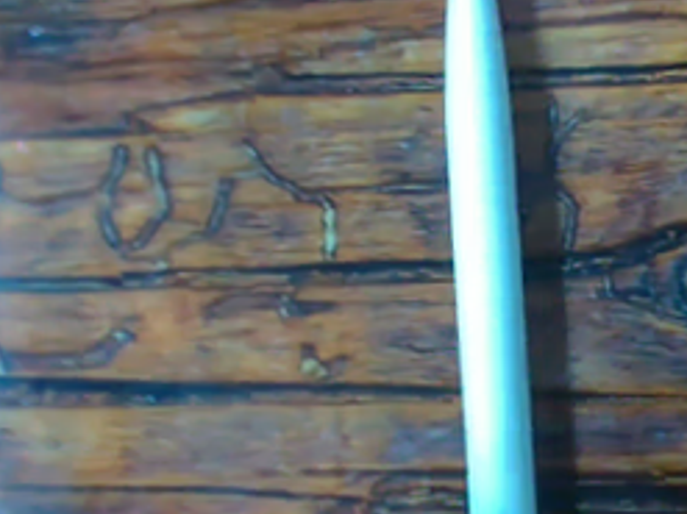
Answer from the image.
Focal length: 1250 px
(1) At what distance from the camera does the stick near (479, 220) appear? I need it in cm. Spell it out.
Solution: twenty-six centimetres
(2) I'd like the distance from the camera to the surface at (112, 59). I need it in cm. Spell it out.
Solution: thirty-one centimetres
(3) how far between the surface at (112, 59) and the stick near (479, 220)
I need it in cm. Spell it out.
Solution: ten centimetres
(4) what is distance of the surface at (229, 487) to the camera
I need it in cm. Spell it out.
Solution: thirty centimetres
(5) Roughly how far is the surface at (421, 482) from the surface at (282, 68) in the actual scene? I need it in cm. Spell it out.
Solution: ten centimetres
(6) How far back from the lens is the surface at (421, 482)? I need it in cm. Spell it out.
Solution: twenty-nine centimetres
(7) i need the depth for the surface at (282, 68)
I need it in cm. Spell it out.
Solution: thirty centimetres
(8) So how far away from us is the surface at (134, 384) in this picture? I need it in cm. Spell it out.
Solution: thirty-one centimetres
